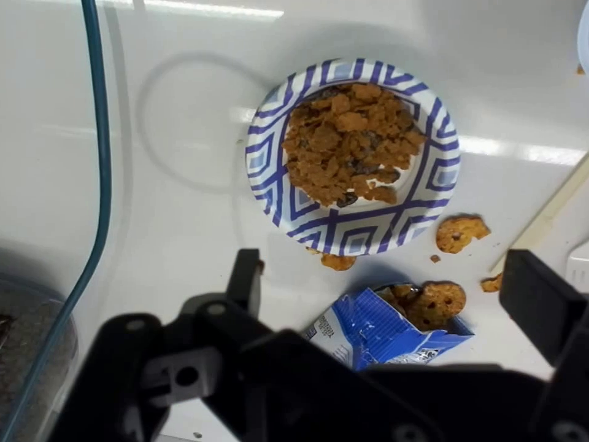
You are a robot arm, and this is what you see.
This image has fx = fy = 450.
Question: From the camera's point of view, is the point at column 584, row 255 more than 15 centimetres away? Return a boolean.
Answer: true

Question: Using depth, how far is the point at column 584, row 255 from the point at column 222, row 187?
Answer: 29.5 centimetres

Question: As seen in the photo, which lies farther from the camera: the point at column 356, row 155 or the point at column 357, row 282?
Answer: the point at column 357, row 282

